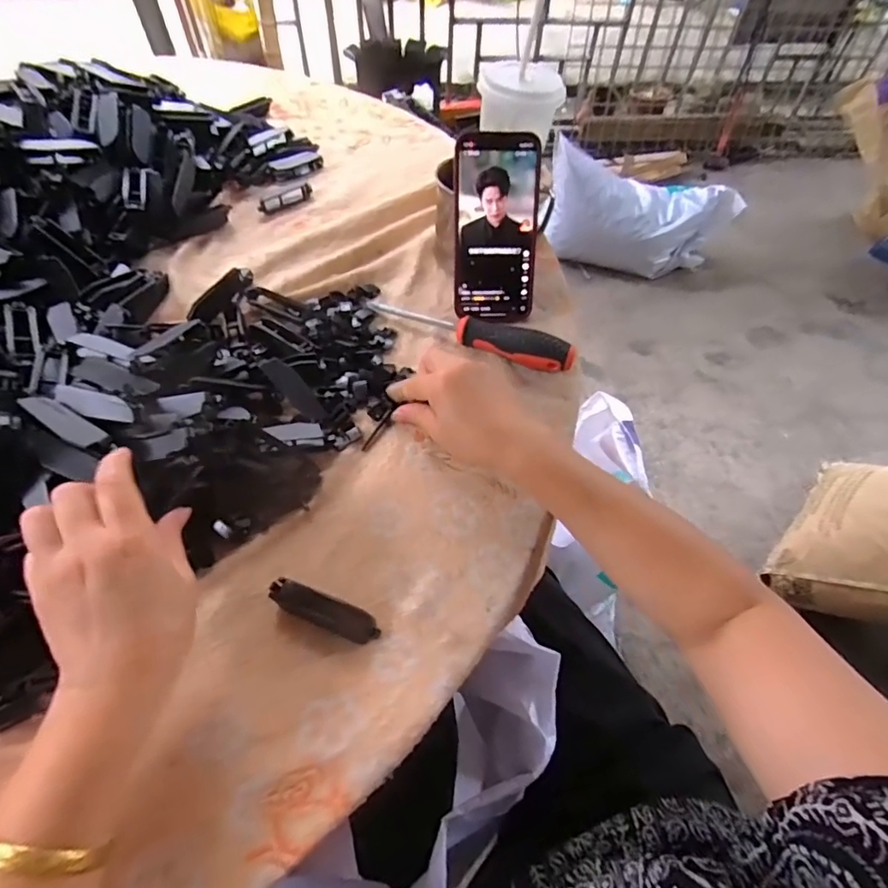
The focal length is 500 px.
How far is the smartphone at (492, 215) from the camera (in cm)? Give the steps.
Opposite edges: (499, 132), (494, 322)
True span across the view ≈ 17.4 cm
Span in the image = √((499 − 494)² + (322 − 132)²) = 190 px
Distance from the camera = focal length × true span / span in the image = 500 × 17.4 / 190 = 45.8 cm
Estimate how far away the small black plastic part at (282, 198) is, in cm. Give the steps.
Opposite edges: (258, 209), (312, 188)
True span across the view ≈ 6.7 cm
Span in the image = √((312 − 258)² + (209 − 188)²) = 58 px
Distance from the camera = focal length × true span / span in the image = 500 × 6.7 / 58 = 57.8 cm
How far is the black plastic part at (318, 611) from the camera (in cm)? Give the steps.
Opposite edges: (269, 586), (381, 635)
True span across the view ≈ 7.8 cm
Span in the image = √((381 − 269)² + (635 − 586)²) = 122 px
Distance from the camera = focal length × true span / span in the image = 500 × 7.8 / 122 = 32.0 cm
